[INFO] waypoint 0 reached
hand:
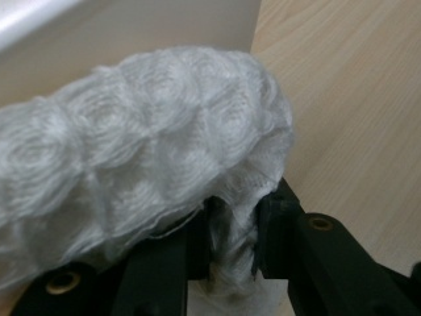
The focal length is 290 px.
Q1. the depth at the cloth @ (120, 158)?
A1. 59 mm

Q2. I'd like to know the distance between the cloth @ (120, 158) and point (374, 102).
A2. 207 mm

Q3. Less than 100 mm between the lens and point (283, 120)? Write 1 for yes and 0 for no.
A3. 1

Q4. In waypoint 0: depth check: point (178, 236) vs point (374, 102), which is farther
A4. Point (374, 102)

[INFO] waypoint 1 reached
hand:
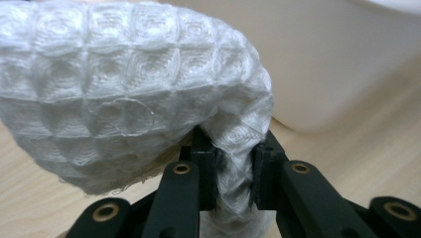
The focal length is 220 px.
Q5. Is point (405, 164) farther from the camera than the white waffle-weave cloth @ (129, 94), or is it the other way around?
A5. Point (405, 164)

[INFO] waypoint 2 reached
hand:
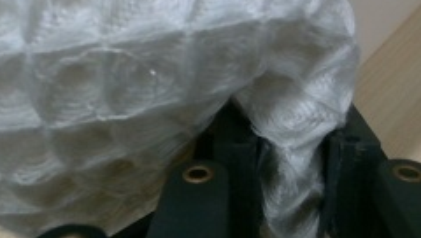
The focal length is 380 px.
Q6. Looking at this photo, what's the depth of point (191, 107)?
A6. 73 mm

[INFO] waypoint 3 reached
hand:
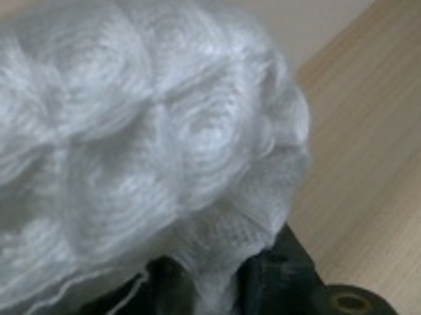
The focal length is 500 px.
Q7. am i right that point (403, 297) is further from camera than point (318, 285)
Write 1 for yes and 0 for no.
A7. 1

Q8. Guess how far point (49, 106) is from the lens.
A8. 59 mm

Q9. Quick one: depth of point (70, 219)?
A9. 63 mm

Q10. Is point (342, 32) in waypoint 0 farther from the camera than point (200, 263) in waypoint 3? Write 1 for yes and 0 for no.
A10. 1

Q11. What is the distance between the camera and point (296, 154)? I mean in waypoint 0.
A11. 194 mm

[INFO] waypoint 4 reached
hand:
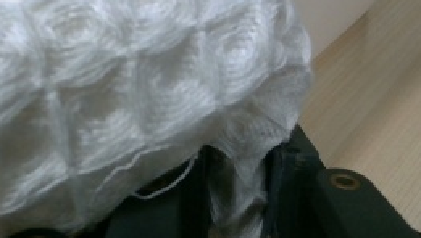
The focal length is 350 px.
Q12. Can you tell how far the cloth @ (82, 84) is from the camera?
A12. 59 mm

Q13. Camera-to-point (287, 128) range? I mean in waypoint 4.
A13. 83 mm

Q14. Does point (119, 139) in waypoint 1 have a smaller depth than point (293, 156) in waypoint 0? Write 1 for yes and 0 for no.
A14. 1

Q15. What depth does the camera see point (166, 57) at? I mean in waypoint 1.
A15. 63 mm

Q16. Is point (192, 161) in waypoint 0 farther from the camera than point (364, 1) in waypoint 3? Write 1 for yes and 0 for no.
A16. 0

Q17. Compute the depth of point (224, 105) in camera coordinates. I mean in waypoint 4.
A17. 69 mm

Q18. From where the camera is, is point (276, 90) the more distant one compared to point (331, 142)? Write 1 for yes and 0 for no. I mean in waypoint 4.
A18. 0

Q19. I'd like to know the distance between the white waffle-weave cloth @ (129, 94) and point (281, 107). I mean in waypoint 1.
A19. 212 mm

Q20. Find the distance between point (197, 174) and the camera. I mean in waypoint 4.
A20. 75 mm

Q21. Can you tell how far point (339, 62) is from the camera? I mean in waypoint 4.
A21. 218 mm

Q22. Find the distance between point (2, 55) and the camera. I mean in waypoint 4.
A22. 55 mm

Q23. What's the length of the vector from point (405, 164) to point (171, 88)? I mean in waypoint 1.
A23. 258 mm

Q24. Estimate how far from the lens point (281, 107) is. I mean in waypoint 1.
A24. 245 mm

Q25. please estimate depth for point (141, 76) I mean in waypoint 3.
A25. 65 mm

